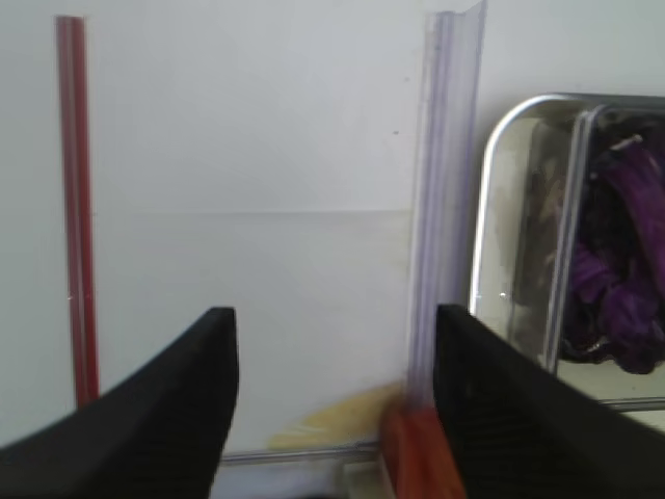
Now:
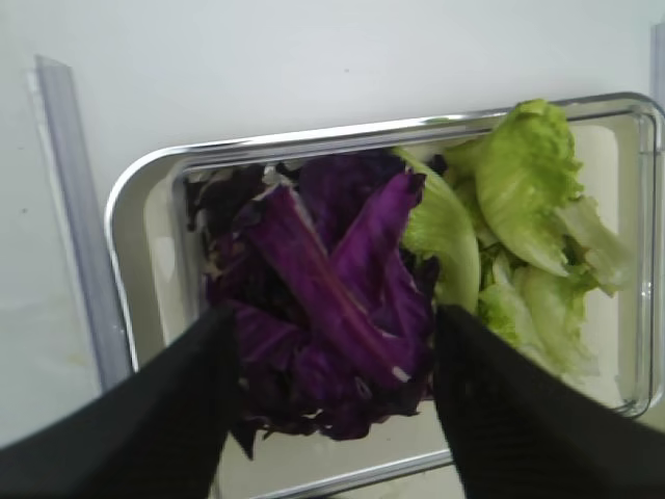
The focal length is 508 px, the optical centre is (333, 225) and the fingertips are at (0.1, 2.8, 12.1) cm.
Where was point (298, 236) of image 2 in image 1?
[652, 185]
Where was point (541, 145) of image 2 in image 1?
out of view
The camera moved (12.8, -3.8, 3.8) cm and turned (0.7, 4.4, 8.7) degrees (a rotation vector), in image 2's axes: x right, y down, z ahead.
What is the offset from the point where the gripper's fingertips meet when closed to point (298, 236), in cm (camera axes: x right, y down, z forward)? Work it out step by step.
In image 1: (652, 185)
Lens distortion: small
Without the rotation = (652, 185) rotated by (-0.7, -4.4, -8.7) degrees = (591, 150)
Shift in x = 591 - 298 = 293 px
Pixels from centre = 591 - 333 = 258 px
Depth = (focal length * move right - pixels from centre * move ahead) / shift = (508 * 12.8 - 258 * 3.8) / 293 = (6502.4 - 980.4) / 293 = 5522 / 293 = 18.8 cm
Right of the camera = (x - centre x) * depth / focal length = (298 - 333) * 18.8 / 508 = -1.3 cm
Down from the camera = (y - centre y) * depth / focal length = (236 - 225) * 18.8 / 508 = 0.4 cm
From the fingertips = (right, down, depth) - fingertips = (-1.3, 0.4, 18.8) - (0.1, 2.8, 12.1) = (-1.4, -2.4, 6.7) cm
Between the fingers? no
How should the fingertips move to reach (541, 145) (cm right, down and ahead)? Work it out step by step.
In image 1: out of view, so can't triangulate
Estimated depth: about 17.8 cm
Right of the camera = (x - centre x) * depth / focal length = (541 - 333) * 17.8 / 508 = 7.3 cm
Down from the camera = (y - centre y) * depth / focal length = (145 - 225) * 17.8 / 508 = -2.8 cm
From the fingertips = (right, down, depth) - fingertips = (7.3, -2.8, 17.8) - (0.1, 2.8, 12.1) = (7.2, -5.6, 5.7) cm
Between the fingers? no
